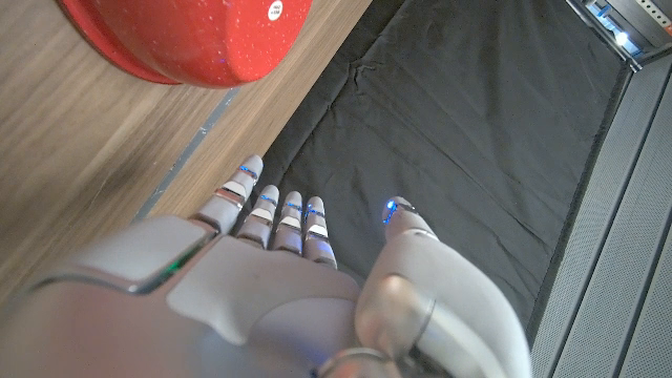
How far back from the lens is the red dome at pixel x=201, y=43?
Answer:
11.4 centimeters
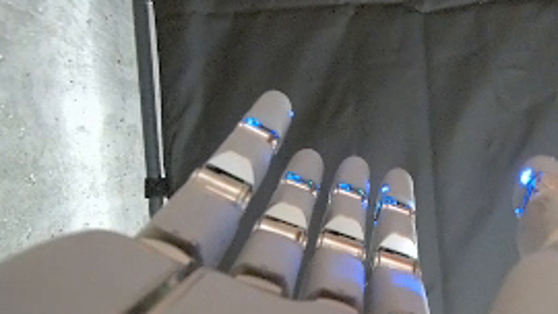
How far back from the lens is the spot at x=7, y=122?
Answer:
59.6 centimeters
